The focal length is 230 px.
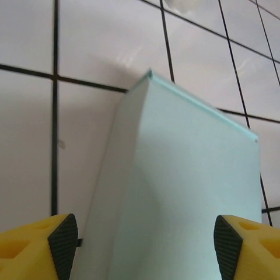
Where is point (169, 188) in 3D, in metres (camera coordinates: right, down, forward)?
(0.016, 0.025, 0.119)

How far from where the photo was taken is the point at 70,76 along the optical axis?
15.4 centimetres

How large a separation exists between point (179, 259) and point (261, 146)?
0.19 m

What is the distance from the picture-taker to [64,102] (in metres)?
0.15

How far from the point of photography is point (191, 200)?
0.410 ft

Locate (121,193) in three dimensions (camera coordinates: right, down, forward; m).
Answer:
(-0.009, 0.026, 0.110)

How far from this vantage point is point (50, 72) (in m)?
0.15

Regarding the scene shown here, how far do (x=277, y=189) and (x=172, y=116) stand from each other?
7.13 inches

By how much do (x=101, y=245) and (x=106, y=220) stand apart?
1.1 cm

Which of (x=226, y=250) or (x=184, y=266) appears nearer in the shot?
(x=226, y=250)

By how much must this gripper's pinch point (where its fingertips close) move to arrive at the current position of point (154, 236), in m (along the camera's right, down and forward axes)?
(0.004, 0.011, 0.014)

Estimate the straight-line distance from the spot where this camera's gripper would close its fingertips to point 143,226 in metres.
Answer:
0.01

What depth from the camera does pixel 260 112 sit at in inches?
10.56

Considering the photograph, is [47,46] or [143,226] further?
[47,46]

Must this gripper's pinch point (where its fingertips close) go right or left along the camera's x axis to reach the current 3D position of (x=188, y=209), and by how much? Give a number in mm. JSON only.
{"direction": "right", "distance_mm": 23}

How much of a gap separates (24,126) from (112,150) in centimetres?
5.2

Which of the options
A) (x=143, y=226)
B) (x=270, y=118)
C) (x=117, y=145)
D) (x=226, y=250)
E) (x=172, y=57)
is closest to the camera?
(x=226, y=250)

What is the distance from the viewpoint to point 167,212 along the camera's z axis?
0.377 feet

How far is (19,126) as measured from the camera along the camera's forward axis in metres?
0.13

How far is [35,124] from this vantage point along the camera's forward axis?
13.3 centimetres

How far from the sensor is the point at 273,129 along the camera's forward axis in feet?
0.90

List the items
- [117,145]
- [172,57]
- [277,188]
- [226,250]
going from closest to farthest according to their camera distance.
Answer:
[226,250], [117,145], [172,57], [277,188]

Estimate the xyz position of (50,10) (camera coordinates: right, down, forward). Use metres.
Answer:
(-0.062, -0.090, 0.160)

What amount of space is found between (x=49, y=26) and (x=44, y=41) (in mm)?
13

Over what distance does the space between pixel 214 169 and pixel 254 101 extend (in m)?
0.17

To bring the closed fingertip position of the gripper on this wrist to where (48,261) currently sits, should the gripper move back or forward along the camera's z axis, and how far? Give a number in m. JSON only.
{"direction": "back", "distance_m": 0.024}

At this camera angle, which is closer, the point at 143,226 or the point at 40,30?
the point at 143,226
